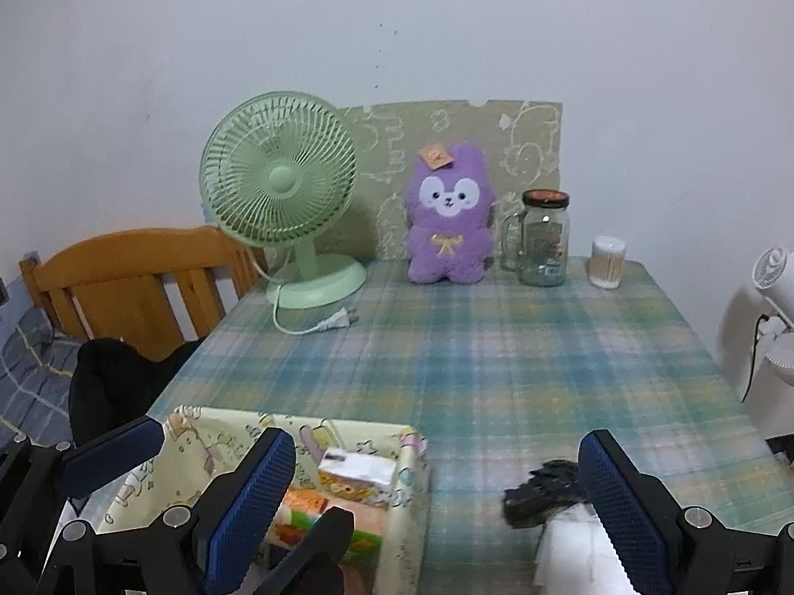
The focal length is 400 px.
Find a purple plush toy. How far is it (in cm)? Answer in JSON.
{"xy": [448, 199], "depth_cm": 58.9}
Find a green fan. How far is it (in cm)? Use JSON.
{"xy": [278, 164], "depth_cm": 44.3}
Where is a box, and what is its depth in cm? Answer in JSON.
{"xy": [206, 442], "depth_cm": 28.0}
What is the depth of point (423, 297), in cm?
60.2
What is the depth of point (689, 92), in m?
0.515
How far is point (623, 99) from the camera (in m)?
0.546
